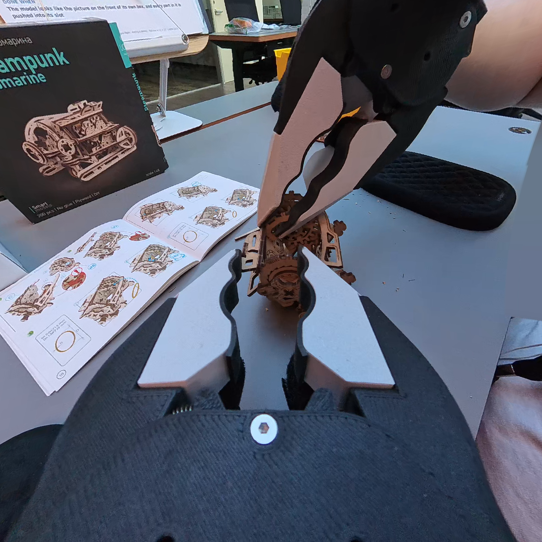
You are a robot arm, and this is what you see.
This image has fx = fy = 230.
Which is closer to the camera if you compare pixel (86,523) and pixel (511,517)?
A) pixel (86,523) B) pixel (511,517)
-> A
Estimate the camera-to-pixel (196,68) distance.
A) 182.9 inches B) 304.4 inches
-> A
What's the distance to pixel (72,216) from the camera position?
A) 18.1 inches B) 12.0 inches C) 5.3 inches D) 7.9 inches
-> B
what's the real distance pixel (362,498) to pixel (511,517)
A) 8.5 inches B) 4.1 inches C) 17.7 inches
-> A
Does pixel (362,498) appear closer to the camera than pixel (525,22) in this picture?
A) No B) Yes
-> B
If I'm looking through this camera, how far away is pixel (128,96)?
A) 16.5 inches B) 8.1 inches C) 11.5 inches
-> C
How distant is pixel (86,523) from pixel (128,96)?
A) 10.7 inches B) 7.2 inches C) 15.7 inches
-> C
